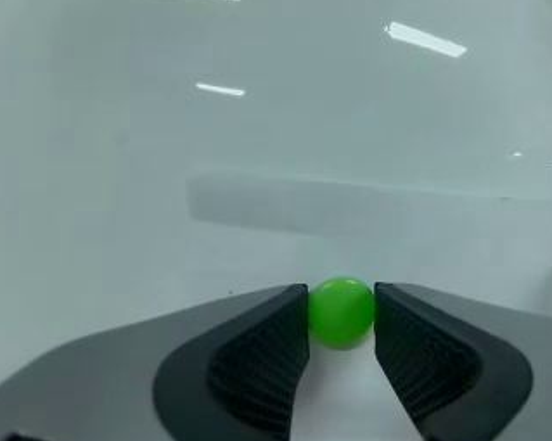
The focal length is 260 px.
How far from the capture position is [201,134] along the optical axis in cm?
11.0

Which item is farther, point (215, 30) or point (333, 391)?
point (333, 391)

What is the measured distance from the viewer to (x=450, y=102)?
0.107m

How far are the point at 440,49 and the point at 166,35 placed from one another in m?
0.144

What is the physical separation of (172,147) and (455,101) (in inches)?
5.67

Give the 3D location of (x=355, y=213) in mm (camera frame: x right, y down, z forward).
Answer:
(35, -2, 114)

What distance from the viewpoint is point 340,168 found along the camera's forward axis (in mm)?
112

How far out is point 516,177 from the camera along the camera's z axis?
11.2 centimetres

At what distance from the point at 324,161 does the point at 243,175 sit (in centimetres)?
3.6

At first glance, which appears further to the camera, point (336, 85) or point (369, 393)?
point (369, 393)

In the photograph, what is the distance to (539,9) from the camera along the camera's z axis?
0.094m

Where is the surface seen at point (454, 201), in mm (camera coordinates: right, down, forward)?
(90, -6, 114)

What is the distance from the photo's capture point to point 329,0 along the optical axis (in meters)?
0.101

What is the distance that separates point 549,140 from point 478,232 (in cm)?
9.4

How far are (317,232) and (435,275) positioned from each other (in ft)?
0.217

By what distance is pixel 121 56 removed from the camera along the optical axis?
10.5 cm

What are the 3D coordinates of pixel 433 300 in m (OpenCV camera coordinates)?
(0.058, 0.034, 0.090)

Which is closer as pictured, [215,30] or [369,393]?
[215,30]

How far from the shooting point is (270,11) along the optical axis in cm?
10.2

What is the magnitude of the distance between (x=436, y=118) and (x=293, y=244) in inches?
3.77

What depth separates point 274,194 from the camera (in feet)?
0.372
